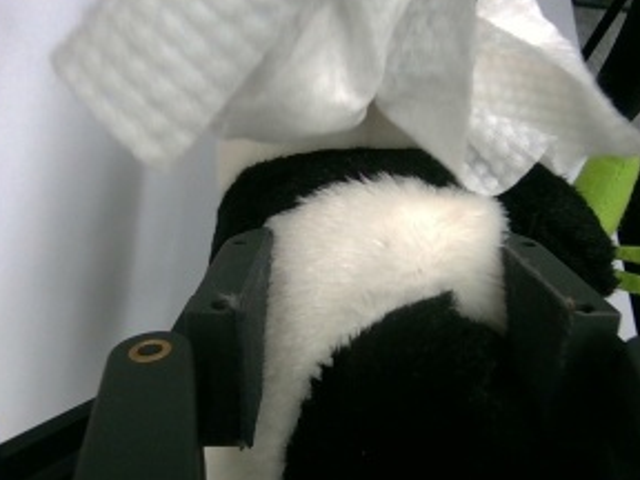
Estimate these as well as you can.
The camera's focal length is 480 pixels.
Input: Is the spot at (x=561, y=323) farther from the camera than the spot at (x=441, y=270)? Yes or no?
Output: no
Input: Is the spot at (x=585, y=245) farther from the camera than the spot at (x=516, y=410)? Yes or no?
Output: yes
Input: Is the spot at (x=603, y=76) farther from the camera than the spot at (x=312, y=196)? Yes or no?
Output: yes
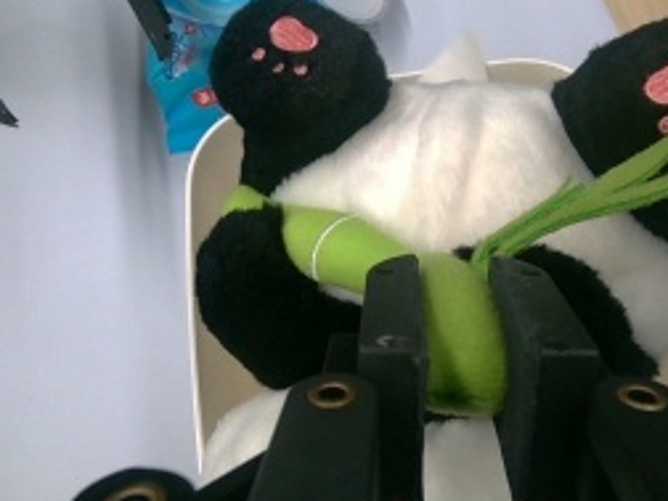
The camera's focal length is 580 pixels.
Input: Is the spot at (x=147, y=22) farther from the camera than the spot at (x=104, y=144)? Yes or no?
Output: no
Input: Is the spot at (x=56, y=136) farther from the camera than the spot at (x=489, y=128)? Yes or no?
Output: yes
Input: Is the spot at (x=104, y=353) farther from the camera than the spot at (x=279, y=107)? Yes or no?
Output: yes
